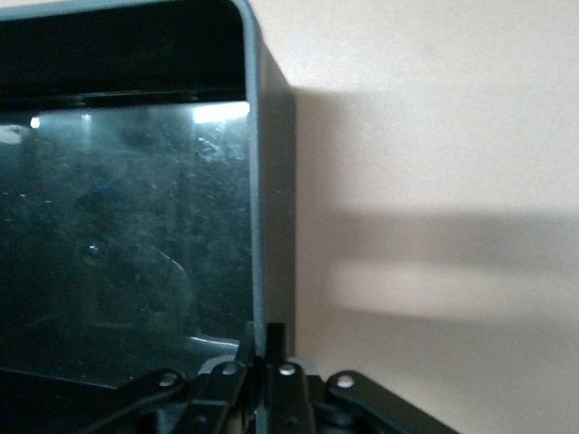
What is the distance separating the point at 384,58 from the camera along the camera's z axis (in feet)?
0.64

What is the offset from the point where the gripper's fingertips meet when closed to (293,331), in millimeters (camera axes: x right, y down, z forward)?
(12, 11, 55)

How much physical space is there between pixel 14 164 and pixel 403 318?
0.956ft

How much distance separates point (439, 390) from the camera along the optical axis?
0.21 m

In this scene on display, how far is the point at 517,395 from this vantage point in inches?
7.87

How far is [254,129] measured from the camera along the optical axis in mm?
112

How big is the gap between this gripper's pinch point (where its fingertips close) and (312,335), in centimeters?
7.2

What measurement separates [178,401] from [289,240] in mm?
105

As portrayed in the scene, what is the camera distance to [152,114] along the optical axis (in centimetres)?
22.6

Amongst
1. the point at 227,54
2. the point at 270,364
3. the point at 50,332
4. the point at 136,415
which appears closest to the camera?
the point at 136,415

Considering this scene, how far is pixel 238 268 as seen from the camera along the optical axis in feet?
0.77

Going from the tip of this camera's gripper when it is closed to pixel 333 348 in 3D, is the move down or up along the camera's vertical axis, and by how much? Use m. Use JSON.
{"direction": "down", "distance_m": 0.025}

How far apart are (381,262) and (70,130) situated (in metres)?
0.23

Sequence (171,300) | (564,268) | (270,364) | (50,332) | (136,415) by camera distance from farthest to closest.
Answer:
(50,332), (171,300), (564,268), (270,364), (136,415)

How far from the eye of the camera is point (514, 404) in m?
0.20

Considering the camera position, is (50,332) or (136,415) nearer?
(136,415)

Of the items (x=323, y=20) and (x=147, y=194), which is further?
(x=147, y=194)

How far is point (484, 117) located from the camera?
18.4 centimetres

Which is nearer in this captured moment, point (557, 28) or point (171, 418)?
point (171, 418)

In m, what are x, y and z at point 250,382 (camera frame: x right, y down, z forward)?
(-0.015, 0.059, 0.126)

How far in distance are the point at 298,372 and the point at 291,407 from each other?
0.02 m

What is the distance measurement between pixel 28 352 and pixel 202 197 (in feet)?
0.65

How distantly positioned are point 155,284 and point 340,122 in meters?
0.17

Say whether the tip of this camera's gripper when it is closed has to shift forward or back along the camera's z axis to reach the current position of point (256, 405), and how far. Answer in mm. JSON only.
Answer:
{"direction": "back", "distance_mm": 33}

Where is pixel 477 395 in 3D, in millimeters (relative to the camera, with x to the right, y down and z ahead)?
(110, 105, 206)

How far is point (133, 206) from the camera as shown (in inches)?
9.45

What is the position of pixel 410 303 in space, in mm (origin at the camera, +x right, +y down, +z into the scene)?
(71, 51, 209)
